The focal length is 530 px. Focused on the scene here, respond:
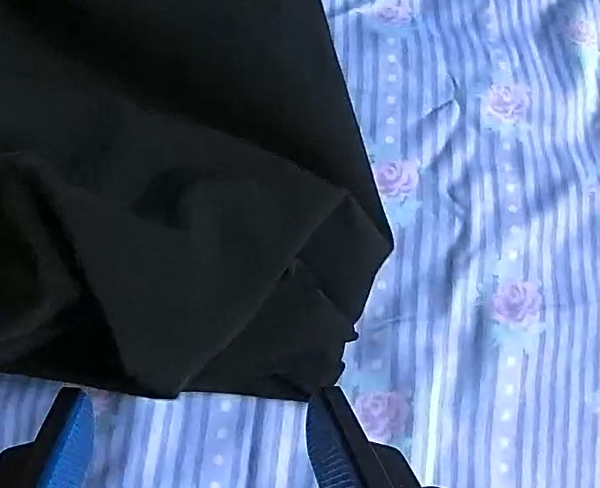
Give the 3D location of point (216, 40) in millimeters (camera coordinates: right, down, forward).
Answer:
(-29, -76, 185)

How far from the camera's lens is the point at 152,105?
192 mm

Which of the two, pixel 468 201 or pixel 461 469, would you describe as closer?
pixel 461 469

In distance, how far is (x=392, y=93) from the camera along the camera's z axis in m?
0.211

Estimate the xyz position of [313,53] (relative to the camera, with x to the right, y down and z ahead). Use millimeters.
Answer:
(7, -72, 192)

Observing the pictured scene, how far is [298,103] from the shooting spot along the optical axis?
0.187 m

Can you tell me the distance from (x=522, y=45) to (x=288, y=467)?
0.206 m

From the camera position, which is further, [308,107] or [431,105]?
[431,105]

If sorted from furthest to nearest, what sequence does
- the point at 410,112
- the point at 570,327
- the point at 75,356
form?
the point at 410,112 > the point at 570,327 > the point at 75,356

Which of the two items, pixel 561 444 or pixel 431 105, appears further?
pixel 431 105

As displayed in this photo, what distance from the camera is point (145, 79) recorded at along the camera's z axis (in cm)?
19.1

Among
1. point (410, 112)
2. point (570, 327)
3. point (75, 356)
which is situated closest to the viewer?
point (75, 356)

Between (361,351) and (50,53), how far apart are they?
0.170 meters

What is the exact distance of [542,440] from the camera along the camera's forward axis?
0.168m

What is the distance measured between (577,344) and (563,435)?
34 millimetres

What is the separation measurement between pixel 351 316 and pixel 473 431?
6.0 centimetres

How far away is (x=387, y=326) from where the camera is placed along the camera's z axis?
0.182 meters

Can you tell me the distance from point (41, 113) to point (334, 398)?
155 millimetres

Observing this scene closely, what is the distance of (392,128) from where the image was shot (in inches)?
8.12

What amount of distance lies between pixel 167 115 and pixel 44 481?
0.146 m

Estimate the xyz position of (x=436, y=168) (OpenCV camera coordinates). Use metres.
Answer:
(0.054, -0.029, 0.200)

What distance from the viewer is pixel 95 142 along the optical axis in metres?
0.182

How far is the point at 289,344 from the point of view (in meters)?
0.168
